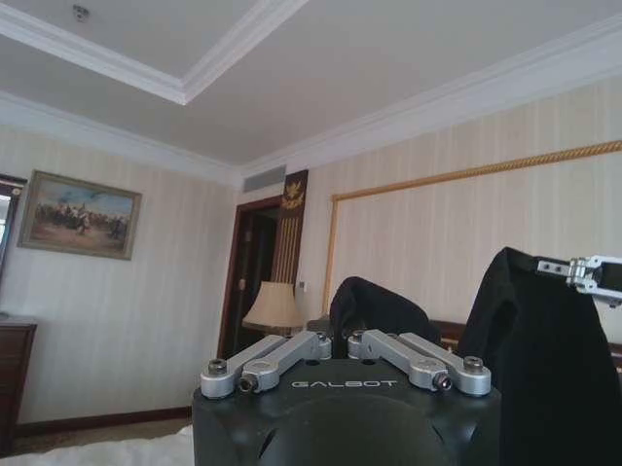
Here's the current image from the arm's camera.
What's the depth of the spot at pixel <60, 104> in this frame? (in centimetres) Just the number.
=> 290.7
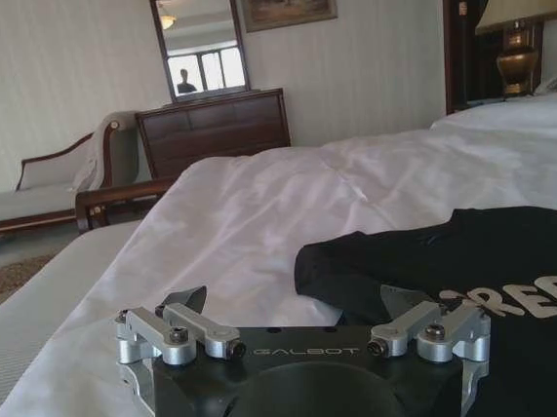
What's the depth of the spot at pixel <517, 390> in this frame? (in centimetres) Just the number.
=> 28.6
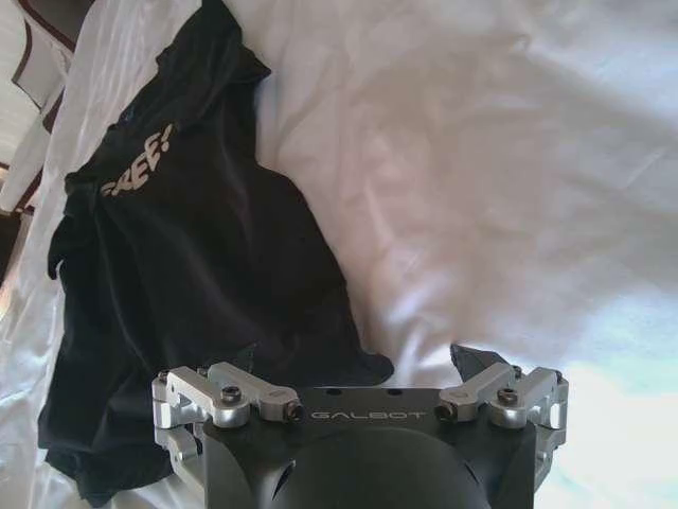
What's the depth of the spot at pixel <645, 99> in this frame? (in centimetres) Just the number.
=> 20.7
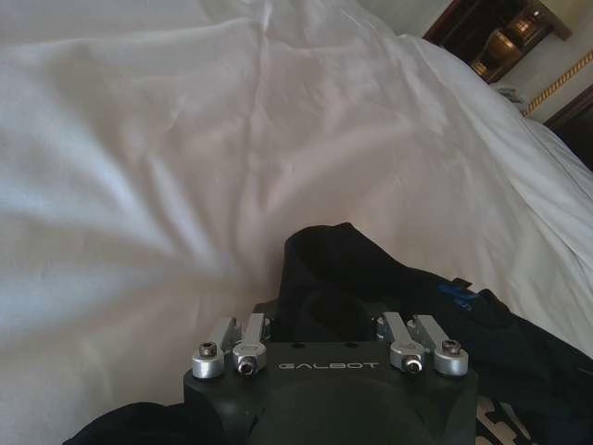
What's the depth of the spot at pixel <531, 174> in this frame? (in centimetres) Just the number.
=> 82.8
